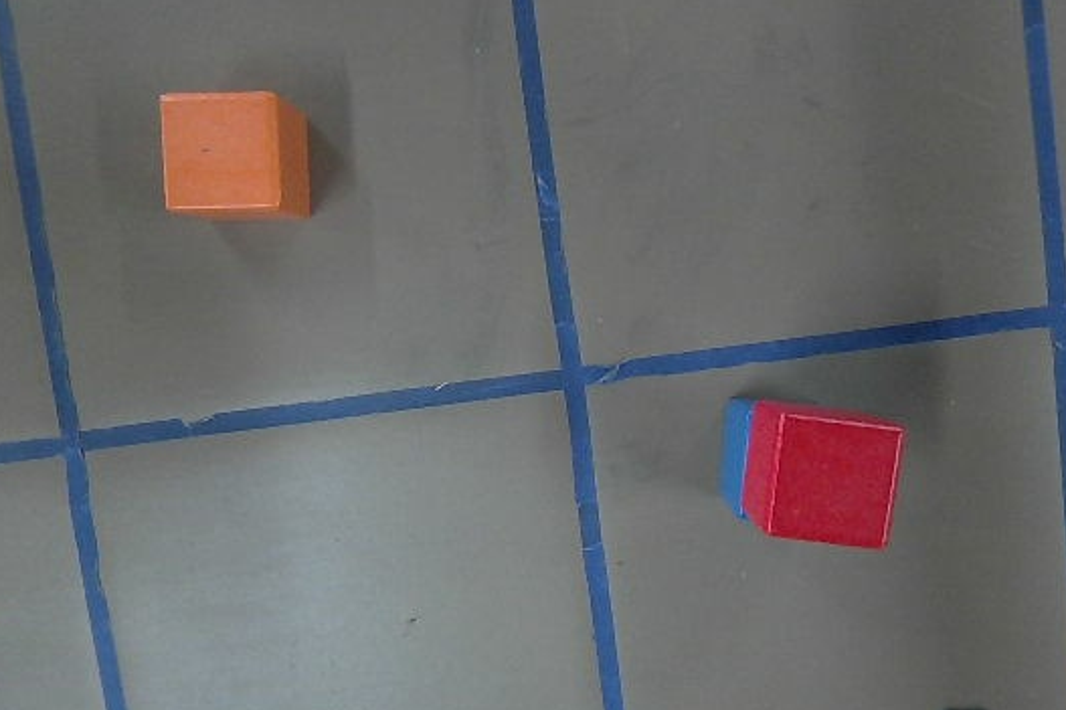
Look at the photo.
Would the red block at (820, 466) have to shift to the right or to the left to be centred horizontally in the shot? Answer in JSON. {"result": "left"}
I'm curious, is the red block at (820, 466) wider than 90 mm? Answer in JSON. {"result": false}
